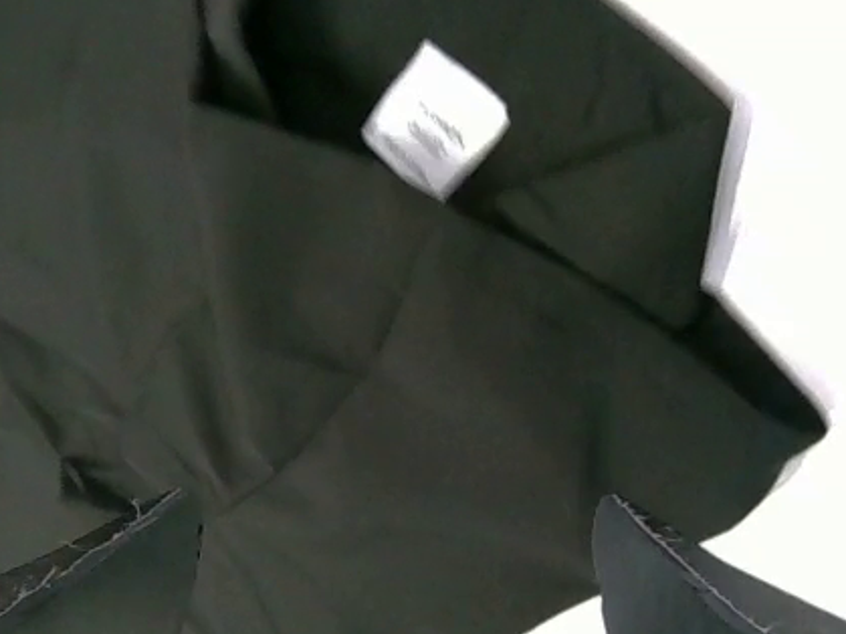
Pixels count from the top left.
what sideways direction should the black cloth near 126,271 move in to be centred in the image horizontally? right
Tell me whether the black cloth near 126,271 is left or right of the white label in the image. left
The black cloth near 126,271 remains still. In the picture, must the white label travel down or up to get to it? down
